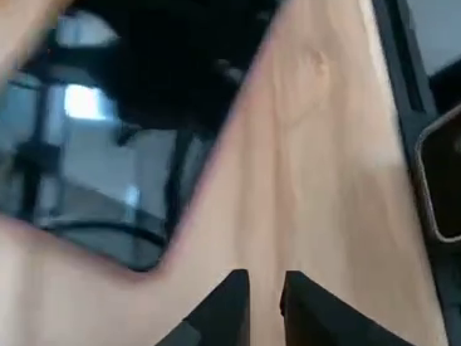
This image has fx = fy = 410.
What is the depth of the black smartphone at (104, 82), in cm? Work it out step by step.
True span: about 6.9 cm
Edge pixels: (36, 50), (218, 135)
Span in the image = sqrt((218 - 36)^2 + (135 - 50)^2) = 201 px
Distance from the camera = focal length * true span / span in the image = 410 * 6.9 / 201 = 14.1 cm
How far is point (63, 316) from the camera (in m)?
0.115
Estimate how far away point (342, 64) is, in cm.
17.5
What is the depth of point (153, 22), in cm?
15.6
